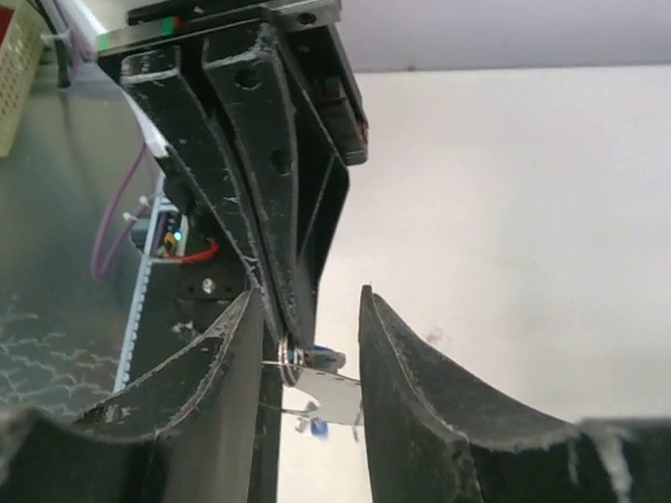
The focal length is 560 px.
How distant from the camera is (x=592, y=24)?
77.3 cm

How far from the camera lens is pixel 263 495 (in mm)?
491

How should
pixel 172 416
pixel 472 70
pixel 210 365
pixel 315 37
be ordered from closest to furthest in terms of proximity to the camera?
pixel 172 416
pixel 210 365
pixel 315 37
pixel 472 70

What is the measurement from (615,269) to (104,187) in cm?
58.6

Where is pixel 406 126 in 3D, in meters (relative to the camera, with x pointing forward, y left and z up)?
(0.713, -0.089, 0.159)

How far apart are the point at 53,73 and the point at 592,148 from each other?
2.417 feet

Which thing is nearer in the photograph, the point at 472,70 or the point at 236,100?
the point at 236,100

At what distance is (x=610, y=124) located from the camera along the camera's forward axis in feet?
2.305

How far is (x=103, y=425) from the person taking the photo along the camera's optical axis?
0.066 metres

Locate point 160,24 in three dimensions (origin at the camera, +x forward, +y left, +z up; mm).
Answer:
(168, 54, 70)

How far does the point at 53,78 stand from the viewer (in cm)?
78.0

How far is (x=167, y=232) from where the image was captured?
0.633 meters

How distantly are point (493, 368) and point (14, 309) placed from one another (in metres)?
0.496

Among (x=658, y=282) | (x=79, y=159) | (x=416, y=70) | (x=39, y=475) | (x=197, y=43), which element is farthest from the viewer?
(x=416, y=70)

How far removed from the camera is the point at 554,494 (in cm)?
3.8

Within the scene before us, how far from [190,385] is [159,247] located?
0.562 metres

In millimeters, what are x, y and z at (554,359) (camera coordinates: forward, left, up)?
(545, -209, -103)

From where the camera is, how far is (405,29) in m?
0.779

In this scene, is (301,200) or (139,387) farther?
(301,200)

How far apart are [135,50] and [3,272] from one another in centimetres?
54.5

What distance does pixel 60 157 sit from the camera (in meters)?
0.697

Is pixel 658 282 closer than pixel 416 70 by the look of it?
Yes
